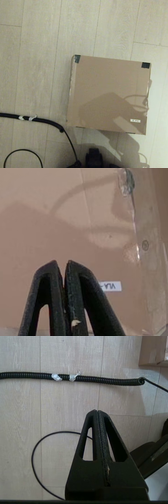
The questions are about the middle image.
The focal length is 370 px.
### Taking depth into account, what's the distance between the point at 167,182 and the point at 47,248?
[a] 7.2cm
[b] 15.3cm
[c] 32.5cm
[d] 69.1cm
b

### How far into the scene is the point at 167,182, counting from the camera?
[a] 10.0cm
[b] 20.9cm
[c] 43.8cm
c

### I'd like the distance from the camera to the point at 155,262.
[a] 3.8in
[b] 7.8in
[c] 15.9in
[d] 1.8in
c

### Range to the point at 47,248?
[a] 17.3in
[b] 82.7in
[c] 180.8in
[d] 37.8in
a

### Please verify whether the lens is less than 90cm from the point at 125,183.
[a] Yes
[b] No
a

